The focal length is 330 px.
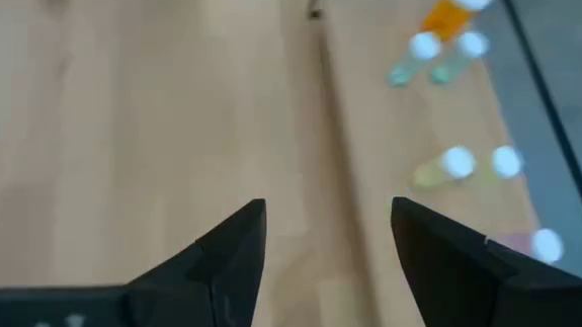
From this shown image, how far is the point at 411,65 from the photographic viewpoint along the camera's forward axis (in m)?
0.317

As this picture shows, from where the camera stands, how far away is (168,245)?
0.312 meters

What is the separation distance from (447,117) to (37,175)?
417mm

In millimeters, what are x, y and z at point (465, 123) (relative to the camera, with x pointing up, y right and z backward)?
(45, 195, -355)

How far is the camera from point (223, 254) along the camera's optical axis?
6.7cm

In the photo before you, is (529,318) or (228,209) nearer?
(529,318)

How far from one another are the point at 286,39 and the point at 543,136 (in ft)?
5.701

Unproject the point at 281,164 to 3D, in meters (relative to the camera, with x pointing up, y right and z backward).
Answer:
(-0.001, -0.009, -0.353)

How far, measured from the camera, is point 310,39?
40.5 centimetres

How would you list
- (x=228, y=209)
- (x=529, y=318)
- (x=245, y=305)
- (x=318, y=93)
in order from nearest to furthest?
(x=529, y=318) < (x=245, y=305) < (x=228, y=209) < (x=318, y=93)

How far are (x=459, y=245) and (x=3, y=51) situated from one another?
1.457 feet

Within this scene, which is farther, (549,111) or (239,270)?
(549,111)

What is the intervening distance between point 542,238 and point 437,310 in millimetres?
248

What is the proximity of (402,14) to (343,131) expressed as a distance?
0.177 metres

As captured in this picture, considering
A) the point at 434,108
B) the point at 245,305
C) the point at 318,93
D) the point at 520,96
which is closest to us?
the point at 245,305

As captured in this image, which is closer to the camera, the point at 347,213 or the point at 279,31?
the point at 347,213

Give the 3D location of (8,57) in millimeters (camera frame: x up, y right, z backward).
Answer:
(108, -288, -335)

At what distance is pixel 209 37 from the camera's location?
382 millimetres

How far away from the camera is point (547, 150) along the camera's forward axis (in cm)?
156.2

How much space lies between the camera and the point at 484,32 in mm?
1709

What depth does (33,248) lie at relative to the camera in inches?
11.52

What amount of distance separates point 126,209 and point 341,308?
229mm

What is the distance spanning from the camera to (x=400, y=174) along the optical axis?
324 mm
